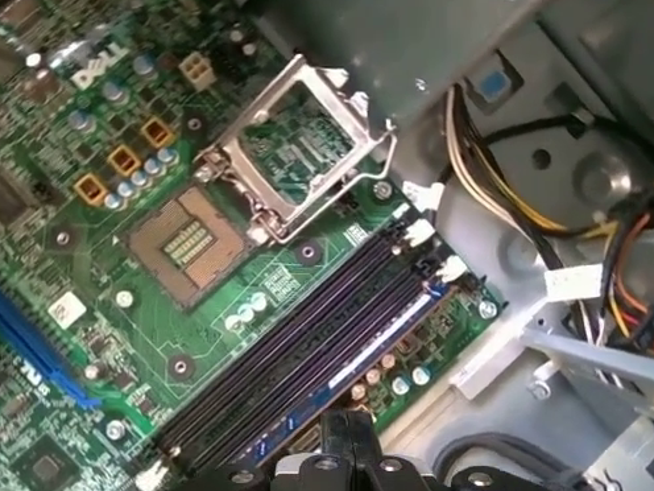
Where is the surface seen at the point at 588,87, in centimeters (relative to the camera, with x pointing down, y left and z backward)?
(-7.6, -12.6, -25.7)

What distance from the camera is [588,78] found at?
0.840 ft

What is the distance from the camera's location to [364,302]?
22.7 cm

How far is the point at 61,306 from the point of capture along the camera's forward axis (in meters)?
0.218

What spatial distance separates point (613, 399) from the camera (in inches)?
8.44

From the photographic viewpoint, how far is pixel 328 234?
0.232 meters

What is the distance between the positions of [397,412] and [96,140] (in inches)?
7.04

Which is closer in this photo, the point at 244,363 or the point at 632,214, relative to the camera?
the point at 632,214

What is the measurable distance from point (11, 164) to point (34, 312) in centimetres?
6.4

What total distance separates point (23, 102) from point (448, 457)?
248 millimetres

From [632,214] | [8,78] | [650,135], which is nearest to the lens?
[632,214]

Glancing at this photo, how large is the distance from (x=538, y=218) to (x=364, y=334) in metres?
0.097

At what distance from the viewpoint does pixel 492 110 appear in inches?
9.90

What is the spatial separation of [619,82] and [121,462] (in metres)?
0.281

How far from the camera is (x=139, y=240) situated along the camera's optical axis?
220 mm

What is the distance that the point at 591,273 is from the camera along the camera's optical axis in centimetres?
21.3

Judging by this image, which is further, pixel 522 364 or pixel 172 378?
pixel 522 364

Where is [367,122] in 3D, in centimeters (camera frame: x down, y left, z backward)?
(-4.9, -1.6, -20.8)

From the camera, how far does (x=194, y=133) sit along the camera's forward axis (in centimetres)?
22.7

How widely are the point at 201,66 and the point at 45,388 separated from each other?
0.498 ft

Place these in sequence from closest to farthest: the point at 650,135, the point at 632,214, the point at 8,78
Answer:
1. the point at 632,214
2. the point at 8,78
3. the point at 650,135

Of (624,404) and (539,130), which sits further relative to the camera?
(539,130)

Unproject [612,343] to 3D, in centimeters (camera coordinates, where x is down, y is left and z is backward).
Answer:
(4.2, -12.2, -22.3)
